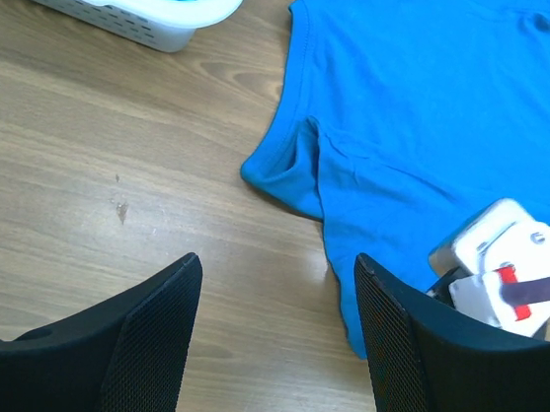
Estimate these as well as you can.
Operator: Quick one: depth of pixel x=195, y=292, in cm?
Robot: 13.9
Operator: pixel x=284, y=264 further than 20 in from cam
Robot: No
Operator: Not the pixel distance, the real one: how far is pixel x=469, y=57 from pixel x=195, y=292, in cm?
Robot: 37.1
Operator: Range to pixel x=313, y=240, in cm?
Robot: 30.9
